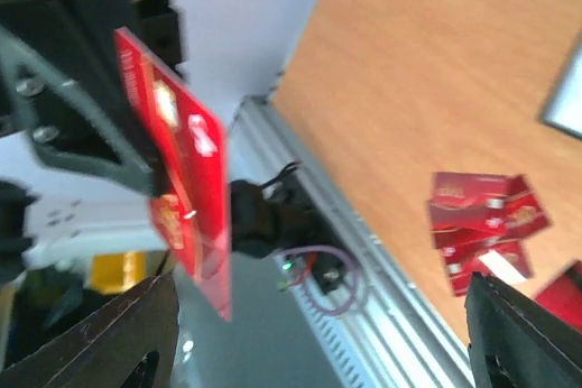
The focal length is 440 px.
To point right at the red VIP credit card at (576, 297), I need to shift 0.205 m to the right and 0.193 m down.
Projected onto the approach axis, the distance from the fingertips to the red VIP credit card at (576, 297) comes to 0.193 m.
